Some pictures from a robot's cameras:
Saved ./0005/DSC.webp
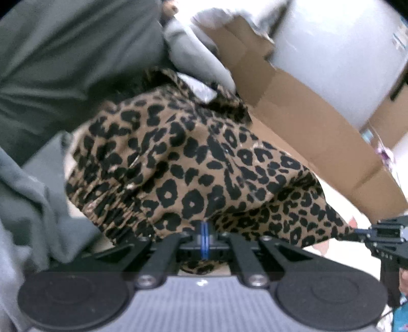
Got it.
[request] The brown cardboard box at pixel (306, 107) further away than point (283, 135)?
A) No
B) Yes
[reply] A
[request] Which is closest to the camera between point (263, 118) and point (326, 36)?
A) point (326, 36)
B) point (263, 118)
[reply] A
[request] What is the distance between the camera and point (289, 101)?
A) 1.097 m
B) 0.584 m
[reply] B
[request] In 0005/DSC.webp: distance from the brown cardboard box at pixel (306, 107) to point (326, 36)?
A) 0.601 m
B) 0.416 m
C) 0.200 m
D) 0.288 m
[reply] D
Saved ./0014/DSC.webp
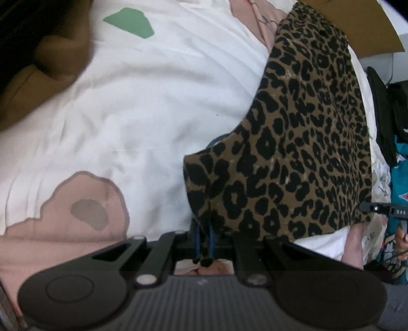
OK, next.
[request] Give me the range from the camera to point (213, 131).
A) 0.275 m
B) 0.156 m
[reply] B
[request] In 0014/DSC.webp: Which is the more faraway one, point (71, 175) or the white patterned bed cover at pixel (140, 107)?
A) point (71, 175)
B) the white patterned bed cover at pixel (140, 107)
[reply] B
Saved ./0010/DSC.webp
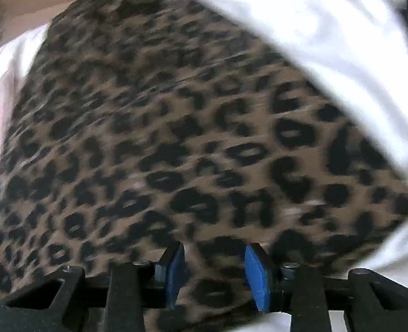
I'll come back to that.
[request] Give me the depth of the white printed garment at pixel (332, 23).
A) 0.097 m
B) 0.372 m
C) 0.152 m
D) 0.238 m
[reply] D
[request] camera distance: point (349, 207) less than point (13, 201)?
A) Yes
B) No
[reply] A
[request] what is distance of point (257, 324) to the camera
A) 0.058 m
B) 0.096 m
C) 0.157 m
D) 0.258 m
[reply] C
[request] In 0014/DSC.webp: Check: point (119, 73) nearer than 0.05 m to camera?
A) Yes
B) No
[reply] B
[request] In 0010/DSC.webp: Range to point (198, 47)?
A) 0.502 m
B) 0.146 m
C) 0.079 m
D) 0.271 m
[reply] D
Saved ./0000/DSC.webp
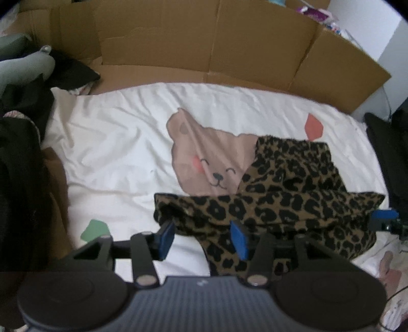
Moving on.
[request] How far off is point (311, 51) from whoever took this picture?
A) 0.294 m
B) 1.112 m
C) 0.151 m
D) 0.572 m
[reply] A
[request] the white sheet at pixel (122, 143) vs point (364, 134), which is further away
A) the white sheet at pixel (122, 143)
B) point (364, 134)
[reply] B
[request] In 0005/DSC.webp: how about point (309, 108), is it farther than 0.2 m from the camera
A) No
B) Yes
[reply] B
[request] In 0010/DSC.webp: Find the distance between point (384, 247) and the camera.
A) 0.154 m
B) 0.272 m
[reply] A
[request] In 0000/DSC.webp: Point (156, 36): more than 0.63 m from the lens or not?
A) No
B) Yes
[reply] A
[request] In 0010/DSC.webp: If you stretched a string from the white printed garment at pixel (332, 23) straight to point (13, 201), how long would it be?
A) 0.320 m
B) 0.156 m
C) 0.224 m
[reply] A
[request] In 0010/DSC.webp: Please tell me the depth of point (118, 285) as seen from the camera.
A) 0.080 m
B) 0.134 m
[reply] A
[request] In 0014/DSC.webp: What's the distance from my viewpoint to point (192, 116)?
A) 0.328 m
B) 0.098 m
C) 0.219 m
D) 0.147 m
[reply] D
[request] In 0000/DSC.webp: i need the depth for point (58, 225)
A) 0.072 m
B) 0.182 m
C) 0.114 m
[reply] B
